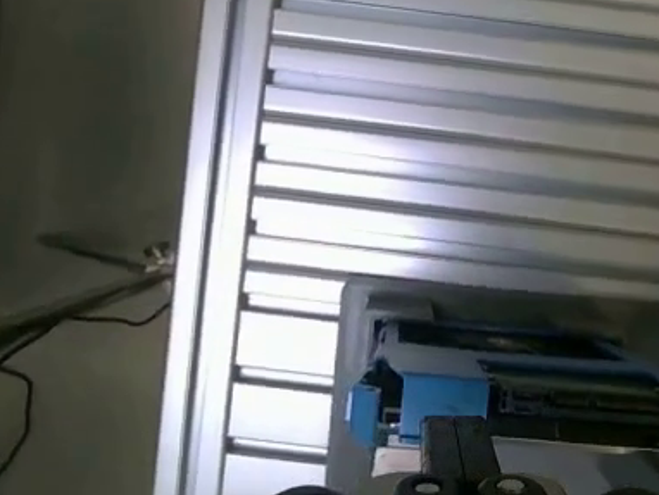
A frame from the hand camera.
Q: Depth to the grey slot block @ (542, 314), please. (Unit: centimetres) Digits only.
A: 35.3
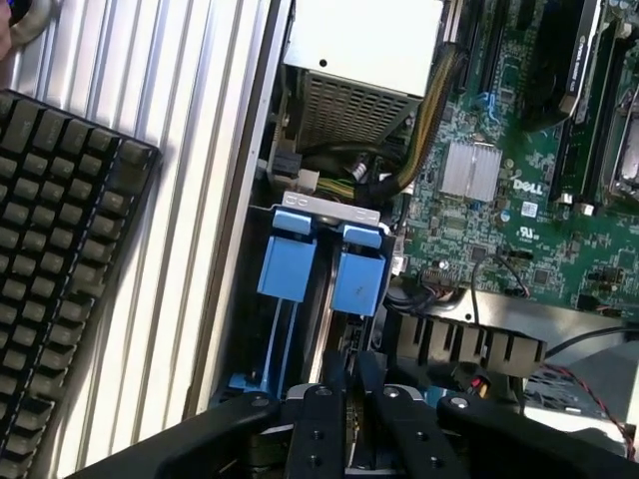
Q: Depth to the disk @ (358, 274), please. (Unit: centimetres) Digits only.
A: 17.8
